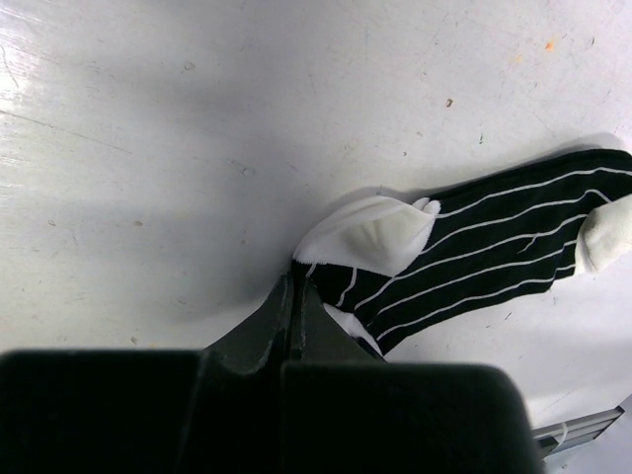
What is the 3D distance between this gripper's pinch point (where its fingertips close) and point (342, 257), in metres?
0.020

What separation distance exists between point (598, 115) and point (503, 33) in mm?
79

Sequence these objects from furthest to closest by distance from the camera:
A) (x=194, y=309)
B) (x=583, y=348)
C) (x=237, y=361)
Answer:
(x=583, y=348)
(x=194, y=309)
(x=237, y=361)

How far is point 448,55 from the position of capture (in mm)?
126

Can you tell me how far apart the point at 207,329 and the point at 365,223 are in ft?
0.247

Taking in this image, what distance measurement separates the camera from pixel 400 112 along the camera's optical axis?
0.430 feet

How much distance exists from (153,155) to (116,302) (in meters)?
0.055

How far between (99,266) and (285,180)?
0.065 meters

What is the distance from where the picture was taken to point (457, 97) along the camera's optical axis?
0.447 ft

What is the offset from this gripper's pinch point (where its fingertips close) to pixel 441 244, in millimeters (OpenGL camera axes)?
(62, 16, -22)

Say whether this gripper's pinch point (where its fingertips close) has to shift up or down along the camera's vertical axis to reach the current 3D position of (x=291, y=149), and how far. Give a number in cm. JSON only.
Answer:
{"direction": "up", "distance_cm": 4.6}

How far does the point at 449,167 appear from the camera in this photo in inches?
6.09

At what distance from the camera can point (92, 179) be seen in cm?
10.5

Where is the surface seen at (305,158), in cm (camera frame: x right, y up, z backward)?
(-0.3, 2.7, -12.7)

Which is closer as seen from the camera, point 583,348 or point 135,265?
point 135,265

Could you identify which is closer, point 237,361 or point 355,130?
point 237,361

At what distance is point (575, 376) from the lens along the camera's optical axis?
398 mm

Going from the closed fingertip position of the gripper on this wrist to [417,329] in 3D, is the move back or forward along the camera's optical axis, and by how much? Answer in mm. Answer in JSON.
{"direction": "forward", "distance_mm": 52}

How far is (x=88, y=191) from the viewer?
4.20 inches

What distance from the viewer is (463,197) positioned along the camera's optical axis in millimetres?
160

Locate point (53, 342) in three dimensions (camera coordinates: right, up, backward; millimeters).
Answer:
(-89, -35, -130)

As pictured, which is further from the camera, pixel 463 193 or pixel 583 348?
pixel 583 348

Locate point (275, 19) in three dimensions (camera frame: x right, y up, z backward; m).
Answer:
(-0.010, 0.057, -0.100)

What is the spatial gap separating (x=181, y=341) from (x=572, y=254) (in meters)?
0.215

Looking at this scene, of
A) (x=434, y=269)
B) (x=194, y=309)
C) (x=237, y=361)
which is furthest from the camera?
(x=434, y=269)

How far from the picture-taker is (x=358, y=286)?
0.166 meters

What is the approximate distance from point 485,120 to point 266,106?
0.288 feet
